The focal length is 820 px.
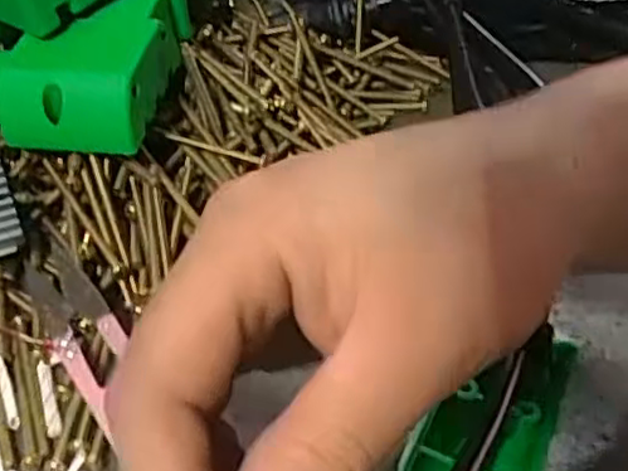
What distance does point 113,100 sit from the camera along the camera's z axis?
10.91 inches

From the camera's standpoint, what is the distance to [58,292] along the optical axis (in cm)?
27.2

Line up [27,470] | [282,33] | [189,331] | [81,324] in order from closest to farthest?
[189,331] < [27,470] < [81,324] < [282,33]

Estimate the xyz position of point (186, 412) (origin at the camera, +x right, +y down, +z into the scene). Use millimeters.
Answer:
(-22, 30, 139)

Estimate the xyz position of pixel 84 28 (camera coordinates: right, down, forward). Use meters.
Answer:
(-0.084, -0.076, 0.298)

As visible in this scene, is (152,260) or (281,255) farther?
(152,260)

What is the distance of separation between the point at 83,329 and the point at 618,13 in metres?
0.273

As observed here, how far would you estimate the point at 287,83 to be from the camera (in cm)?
34.2

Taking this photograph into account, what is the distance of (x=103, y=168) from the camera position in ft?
0.960

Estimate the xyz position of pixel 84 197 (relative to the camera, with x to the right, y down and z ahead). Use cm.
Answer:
(-8.3, -1.4, 29.5)

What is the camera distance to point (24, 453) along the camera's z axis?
241 millimetres

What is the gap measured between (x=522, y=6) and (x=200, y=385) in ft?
0.990

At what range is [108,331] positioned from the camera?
26.4cm

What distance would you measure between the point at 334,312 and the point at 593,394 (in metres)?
0.144

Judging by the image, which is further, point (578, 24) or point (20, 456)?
point (578, 24)

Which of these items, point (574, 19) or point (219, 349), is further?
point (574, 19)

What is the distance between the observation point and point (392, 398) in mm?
151

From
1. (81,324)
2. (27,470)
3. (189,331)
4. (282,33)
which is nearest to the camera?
(189,331)

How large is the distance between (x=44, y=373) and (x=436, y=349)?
0.514 ft

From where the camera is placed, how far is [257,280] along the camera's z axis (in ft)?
0.488

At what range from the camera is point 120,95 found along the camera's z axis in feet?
0.909

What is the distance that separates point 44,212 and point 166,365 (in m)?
0.182

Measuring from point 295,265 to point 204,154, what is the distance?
0.551ft
